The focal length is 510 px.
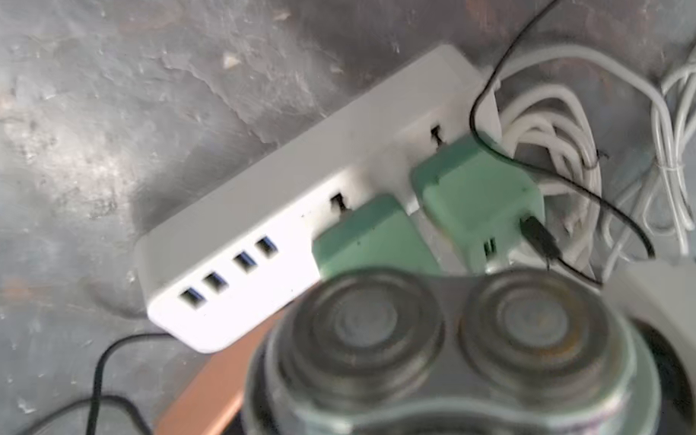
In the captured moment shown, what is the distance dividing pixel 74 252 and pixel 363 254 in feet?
0.351

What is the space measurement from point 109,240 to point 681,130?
36.6 cm

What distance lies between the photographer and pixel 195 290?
8.49 inches

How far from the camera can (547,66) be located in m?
0.263

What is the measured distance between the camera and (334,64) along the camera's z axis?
8.17 inches

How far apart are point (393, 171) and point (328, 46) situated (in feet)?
0.184

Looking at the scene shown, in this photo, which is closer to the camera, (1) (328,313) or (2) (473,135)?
(1) (328,313)

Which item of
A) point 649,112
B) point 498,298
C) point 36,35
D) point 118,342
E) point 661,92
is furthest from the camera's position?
point 649,112

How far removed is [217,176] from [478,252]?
0.109 m

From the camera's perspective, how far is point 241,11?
0.179 metres

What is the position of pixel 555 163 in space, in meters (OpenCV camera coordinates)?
(0.136, -0.032, 0.316)

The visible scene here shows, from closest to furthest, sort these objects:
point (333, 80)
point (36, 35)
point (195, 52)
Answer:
point (36, 35), point (195, 52), point (333, 80)

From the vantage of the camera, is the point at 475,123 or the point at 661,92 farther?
the point at 661,92

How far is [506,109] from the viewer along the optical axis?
25.6 centimetres

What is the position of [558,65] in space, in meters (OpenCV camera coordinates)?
(0.121, -0.080, 0.267)

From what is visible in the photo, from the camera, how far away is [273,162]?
221mm

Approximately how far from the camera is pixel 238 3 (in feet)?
0.579

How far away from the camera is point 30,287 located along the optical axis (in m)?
0.222

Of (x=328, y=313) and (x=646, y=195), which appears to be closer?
(x=328, y=313)

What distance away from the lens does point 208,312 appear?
226 mm

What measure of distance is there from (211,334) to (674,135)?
33.4cm

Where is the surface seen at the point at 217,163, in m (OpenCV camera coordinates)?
(-0.050, -0.022, 0.218)

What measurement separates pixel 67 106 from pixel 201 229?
2.45 inches
